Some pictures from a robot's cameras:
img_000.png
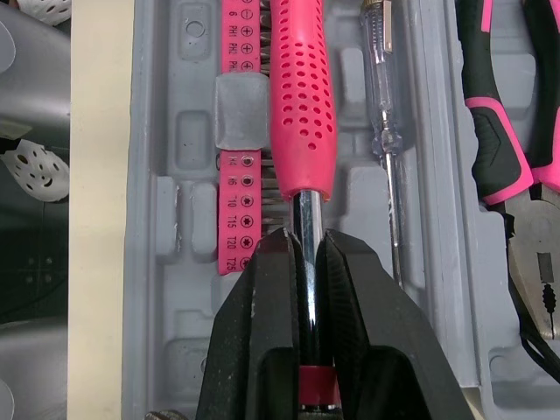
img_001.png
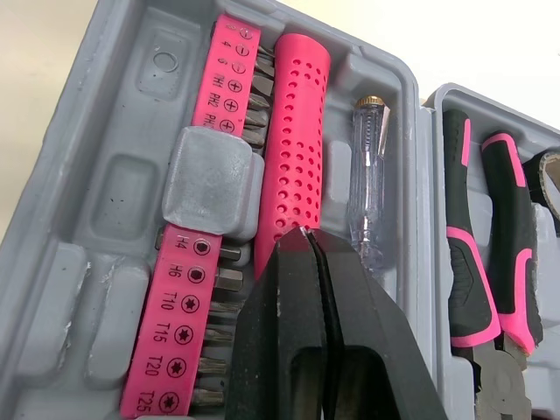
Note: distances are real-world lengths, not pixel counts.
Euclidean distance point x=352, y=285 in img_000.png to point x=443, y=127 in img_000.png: 3.7 inches
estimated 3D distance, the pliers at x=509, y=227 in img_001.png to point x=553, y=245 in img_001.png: 1.2 inches
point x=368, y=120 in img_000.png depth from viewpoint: 5.4 inches
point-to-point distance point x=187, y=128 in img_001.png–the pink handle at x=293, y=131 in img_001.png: 1.3 inches
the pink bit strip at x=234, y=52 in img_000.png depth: 5.3 inches
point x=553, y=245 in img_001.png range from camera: 6.2 inches
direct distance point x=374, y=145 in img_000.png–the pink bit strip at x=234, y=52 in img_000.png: 2.6 inches
